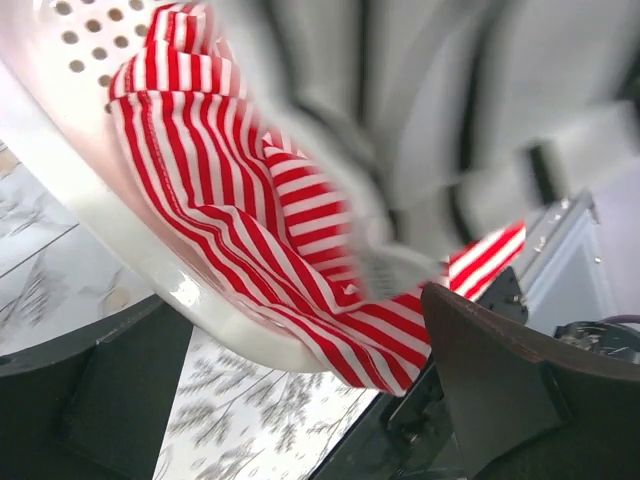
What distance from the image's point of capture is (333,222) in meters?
0.169

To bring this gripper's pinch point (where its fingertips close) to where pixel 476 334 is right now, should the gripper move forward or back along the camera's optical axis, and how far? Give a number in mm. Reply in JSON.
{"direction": "back", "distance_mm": 48}

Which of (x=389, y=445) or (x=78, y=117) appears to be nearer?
(x=78, y=117)

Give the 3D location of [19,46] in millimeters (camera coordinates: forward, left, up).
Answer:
(160, 121, 82)

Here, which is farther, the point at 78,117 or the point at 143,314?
the point at 78,117

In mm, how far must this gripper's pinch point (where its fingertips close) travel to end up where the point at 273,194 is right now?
56

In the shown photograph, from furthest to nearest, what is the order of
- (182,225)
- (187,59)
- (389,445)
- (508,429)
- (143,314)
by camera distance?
(389,445), (187,59), (182,225), (143,314), (508,429)

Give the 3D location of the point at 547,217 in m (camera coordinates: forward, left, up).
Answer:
(0.431, -0.261, 0.029)

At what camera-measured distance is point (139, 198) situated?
16.1cm

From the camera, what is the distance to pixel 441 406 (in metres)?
0.318

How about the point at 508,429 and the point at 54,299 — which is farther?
the point at 54,299

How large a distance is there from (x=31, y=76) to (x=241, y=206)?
102 millimetres

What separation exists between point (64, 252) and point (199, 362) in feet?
0.286

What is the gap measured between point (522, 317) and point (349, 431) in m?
0.219

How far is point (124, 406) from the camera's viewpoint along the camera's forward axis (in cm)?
9.4

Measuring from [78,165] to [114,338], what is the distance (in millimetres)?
52

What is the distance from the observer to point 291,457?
247 mm

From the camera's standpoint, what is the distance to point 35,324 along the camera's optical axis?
0.560 feet

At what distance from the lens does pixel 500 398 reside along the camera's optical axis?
0.292ft

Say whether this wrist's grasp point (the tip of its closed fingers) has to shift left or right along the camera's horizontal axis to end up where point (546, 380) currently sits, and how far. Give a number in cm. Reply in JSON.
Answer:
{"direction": "right", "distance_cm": 4.5}

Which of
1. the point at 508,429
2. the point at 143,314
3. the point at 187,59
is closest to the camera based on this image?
the point at 508,429

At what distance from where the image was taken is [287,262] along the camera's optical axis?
161 mm

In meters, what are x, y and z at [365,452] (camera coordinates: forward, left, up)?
(0.283, -0.039, -0.152)

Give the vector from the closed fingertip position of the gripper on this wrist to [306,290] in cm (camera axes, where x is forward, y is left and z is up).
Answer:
(0.6, 0.1, -0.1)

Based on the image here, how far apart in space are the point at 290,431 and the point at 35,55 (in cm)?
23.8

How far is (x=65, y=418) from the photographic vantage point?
0.236 feet

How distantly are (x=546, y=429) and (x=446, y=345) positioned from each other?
53mm
